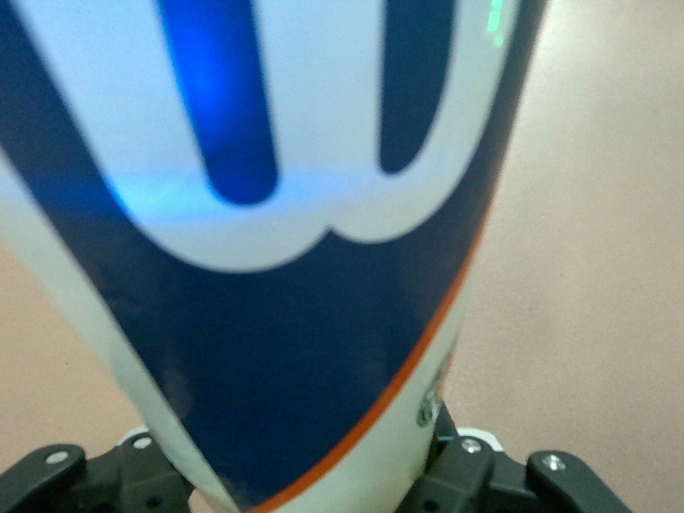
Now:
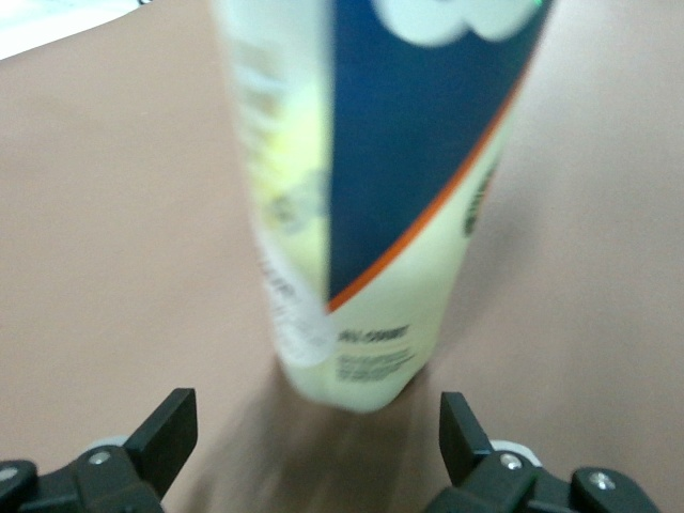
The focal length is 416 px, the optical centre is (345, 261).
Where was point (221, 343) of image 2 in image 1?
hidden
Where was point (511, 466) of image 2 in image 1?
on the gripper
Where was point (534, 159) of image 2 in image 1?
[536, 216]
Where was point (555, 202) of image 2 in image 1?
[562, 268]
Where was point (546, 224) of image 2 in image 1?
[554, 297]
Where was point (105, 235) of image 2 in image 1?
[56, 342]
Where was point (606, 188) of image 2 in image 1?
[620, 246]
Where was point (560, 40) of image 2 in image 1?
[555, 78]
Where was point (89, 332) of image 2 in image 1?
hidden
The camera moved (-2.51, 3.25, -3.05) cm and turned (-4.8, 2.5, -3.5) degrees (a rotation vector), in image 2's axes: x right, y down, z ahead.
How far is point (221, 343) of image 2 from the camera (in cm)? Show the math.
Match in image 1: hidden, so can't triangulate
Depth by eye ≈ 21.0 cm
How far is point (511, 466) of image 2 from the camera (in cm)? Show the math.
Match in image 1: it moves with the camera, so can't triangulate
Depth by eye ≈ 10.3 cm
